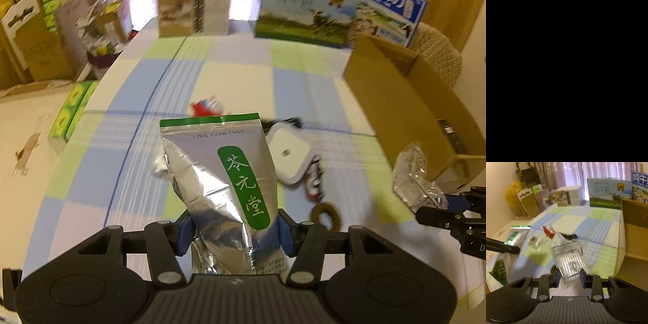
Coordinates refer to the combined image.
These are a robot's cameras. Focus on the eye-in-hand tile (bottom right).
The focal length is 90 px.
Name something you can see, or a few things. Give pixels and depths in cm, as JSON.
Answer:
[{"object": "cardboard box", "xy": [645, 269], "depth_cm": 12.2}]

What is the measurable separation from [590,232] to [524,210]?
4.290 ft

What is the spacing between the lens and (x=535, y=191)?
4.308 ft

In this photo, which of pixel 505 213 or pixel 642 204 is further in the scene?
pixel 505 213

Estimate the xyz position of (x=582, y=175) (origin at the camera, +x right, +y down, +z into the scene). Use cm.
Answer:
(23.8, -108.8, 118.9)

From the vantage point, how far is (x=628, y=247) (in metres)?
0.288

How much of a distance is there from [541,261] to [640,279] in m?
0.308

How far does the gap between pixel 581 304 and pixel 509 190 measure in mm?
1713

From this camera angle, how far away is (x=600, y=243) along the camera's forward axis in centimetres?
33.3

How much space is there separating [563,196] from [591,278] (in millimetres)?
625

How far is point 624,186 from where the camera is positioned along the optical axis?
0.383 metres

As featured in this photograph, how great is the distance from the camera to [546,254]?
0.347 m

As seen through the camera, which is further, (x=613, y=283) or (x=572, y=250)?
(x=572, y=250)

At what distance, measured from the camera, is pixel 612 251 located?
293 mm

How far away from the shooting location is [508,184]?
3.892ft

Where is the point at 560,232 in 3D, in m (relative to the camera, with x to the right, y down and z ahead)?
(-0.029, -0.051, 0.433)

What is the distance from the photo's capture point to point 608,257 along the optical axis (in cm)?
28.1

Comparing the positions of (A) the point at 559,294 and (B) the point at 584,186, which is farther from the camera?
(B) the point at 584,186
